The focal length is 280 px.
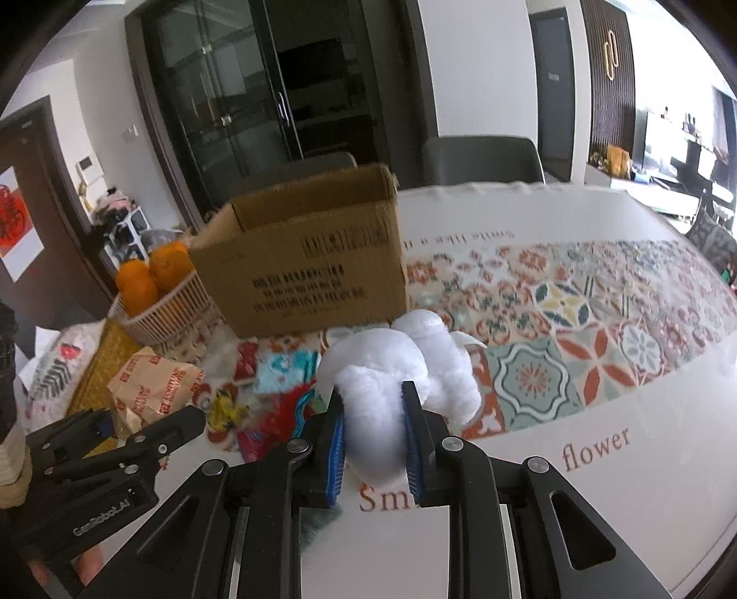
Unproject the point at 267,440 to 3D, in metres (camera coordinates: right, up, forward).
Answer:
(-0.095, -0.111, 0.227)

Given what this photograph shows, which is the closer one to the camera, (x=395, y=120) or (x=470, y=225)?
(x=470, y=225)

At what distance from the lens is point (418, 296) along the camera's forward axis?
36.7 cm

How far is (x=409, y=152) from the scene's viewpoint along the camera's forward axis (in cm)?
145.7

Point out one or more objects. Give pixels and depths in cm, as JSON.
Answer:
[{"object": "box", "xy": [313, 267], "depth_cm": 27.5}, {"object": "white plush toy", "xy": [392, 363], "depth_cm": 12.4}, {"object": "patterned tablecloth", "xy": [575, 332], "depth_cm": 28.0}]

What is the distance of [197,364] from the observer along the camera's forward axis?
34.5 centimetres

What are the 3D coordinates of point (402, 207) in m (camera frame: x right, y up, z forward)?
(0.062, 0.234, 0.568)

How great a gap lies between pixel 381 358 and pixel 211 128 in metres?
1.752

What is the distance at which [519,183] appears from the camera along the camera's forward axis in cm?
59.6

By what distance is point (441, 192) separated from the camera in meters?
0.601

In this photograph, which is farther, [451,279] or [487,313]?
[451,279]

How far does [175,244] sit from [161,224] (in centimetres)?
142.8

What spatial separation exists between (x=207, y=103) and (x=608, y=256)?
1.838 m

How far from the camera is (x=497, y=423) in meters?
0.232

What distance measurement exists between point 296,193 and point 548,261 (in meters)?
0.389

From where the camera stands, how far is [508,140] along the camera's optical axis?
625mm

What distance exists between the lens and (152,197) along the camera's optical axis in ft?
4.165
